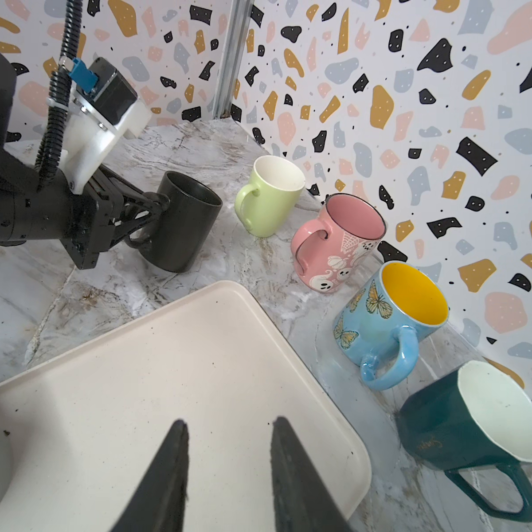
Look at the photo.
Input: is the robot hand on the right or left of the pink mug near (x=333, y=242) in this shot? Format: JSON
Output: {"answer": "left"}
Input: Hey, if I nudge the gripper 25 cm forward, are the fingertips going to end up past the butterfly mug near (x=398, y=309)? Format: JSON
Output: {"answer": true}
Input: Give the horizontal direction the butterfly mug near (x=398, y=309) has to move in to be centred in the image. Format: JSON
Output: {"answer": "left"}
